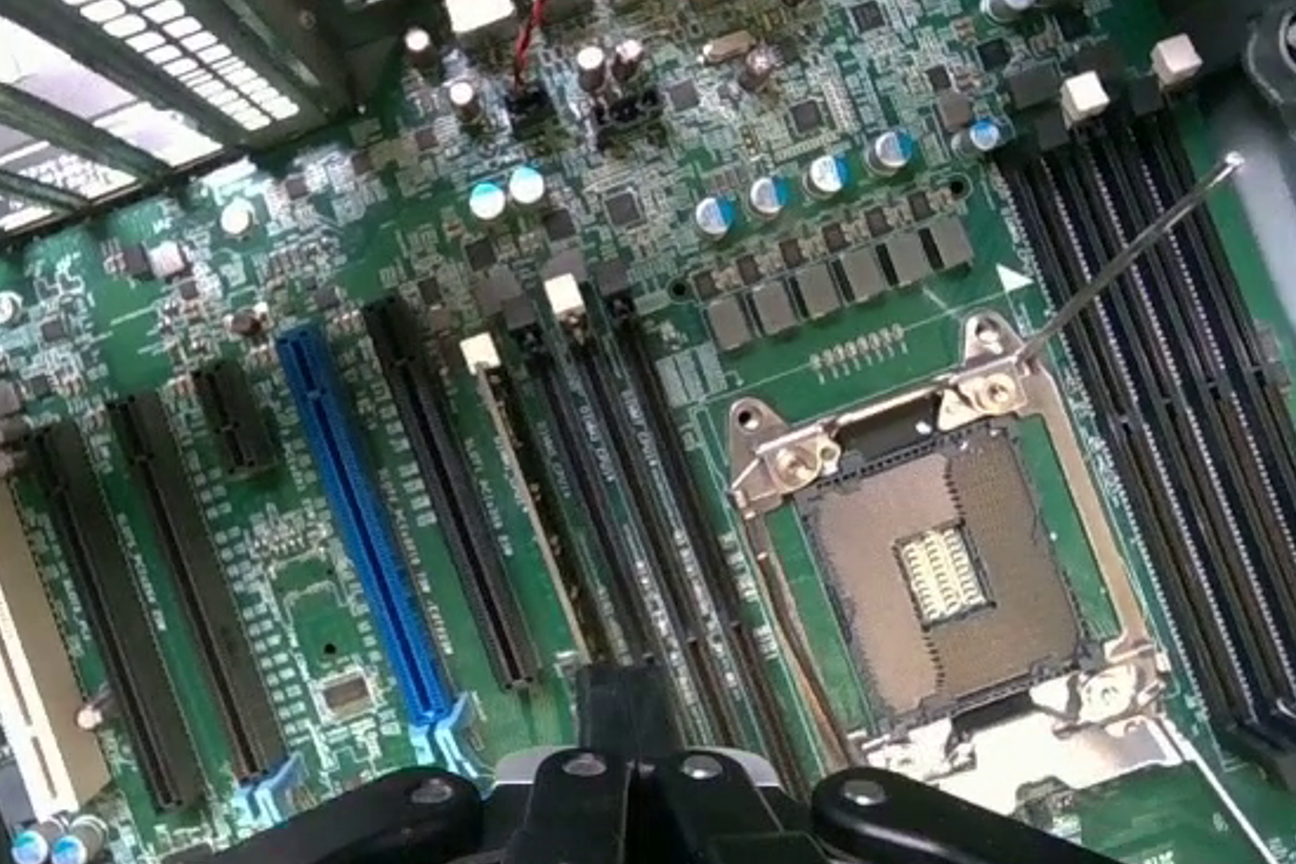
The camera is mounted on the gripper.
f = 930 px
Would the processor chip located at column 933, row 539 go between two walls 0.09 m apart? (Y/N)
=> Y
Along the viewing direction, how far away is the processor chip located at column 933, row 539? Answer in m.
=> 0.206 m
